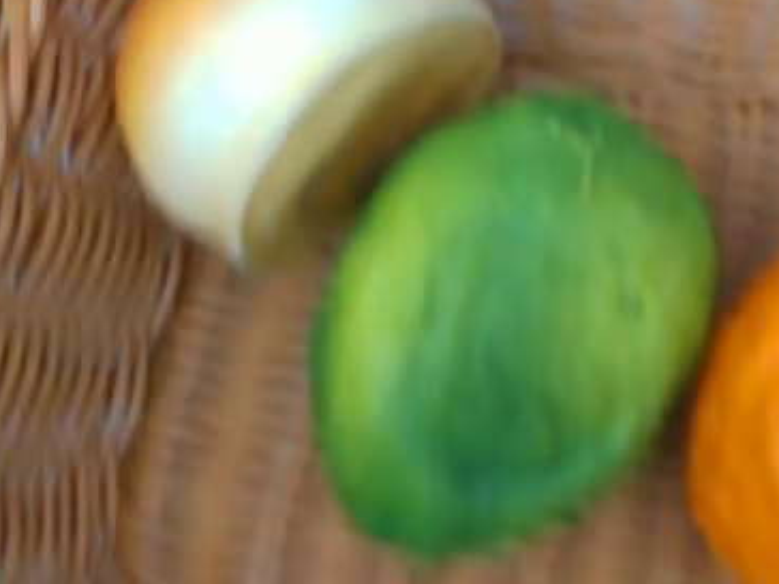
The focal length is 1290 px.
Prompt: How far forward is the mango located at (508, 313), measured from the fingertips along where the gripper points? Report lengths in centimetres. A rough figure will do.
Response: 8 centimetres

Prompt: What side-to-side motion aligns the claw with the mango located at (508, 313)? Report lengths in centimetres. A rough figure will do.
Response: Right: 2 centimetres

